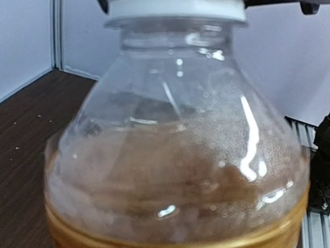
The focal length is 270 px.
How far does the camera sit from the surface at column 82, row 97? 65.6 centimeters
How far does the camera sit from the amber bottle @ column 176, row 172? 5.9 centimeters
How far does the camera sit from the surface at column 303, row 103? 65.6 centimeters
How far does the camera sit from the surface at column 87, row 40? 75.0 centimeters
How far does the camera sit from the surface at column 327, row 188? 46.0 centimeters
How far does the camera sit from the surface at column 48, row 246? 33.0 centimeters
